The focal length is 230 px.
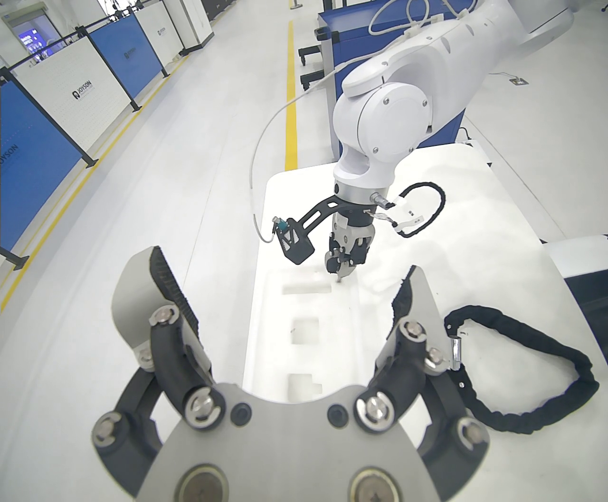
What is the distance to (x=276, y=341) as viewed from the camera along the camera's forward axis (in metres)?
0.405

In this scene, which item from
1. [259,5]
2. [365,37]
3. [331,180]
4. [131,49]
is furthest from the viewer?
[259,5]

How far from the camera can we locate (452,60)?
20.7cm

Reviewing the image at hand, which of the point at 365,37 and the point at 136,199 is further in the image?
the point at 136,199

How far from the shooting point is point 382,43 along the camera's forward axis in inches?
32.70

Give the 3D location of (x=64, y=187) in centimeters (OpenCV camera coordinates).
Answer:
(-246.5, -73.5, 231.9)

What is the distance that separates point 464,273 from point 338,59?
0.946 m

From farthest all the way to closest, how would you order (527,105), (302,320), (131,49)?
(131,49), (527,105), (302,320)

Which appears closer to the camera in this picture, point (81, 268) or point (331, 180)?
point (331, 180)

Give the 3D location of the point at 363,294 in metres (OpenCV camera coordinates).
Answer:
(0.144, 0.080, 0.452)

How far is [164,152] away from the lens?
2302 mm

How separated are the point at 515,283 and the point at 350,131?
0.418 metres

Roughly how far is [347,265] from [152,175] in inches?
92.80

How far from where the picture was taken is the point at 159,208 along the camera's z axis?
178.7 cm

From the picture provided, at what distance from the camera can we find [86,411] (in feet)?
3.425

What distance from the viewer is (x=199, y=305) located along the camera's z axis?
1221 mm

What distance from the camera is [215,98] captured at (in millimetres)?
2787

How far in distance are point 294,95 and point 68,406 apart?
299.9cm

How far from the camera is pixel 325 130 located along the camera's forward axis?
72.79 inches

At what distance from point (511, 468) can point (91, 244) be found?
2.436 meters

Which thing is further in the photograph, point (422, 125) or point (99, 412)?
point (99, 412)

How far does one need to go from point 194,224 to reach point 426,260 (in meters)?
1.498

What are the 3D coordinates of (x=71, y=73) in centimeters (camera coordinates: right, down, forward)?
(-249.4, -204.7, 229.3)
